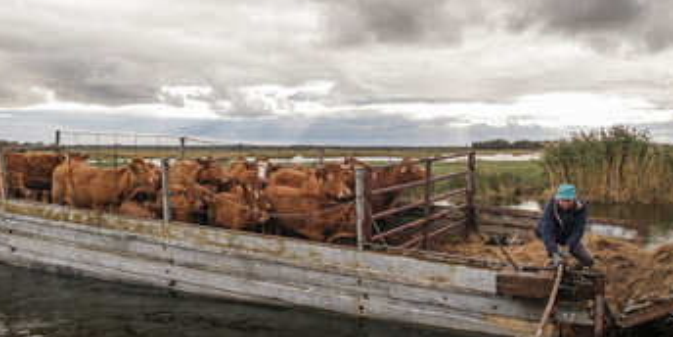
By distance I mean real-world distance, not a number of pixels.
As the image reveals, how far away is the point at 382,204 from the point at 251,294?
9.06 feet

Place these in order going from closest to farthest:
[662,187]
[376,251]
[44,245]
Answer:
1. [376,251]
2. [44,245]
3. [662,187]

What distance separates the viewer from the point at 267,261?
30.6 feet

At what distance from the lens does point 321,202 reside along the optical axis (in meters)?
9.28

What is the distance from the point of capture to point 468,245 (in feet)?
33.3

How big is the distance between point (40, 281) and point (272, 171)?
569 centimetres

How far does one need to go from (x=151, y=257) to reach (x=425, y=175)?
5375 mm

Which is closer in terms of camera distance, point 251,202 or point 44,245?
point 251,202

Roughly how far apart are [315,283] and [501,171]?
2257 centimetres

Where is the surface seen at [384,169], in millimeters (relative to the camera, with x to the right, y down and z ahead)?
(878, 31, 9586)

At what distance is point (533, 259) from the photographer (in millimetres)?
8395

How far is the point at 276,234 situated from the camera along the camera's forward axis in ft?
33.4

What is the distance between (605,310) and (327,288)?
4199 millimetres

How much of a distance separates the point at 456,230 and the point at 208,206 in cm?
488

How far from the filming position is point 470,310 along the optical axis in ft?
24.9

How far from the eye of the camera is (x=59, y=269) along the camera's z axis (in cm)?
1232

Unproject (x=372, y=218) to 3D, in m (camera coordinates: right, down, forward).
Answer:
(0.60, 0.80, 8.63)

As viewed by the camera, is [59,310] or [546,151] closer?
[59,310]

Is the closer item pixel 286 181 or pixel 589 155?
pixel 286 181

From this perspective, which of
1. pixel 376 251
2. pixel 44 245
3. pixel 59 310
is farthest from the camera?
pixel 44 245

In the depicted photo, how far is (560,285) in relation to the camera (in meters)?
6.81

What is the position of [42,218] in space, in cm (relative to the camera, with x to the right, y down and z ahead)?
(-604, 108, 1223)

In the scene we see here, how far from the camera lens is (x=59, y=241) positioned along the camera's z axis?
12121mm
